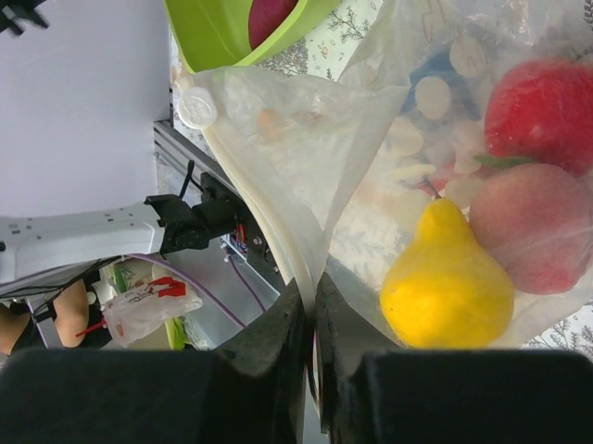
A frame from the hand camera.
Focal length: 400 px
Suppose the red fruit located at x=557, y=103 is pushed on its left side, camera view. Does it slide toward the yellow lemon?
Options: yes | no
no
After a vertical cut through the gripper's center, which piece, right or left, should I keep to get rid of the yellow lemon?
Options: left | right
left
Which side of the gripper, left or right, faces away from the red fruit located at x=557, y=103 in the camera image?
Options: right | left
left
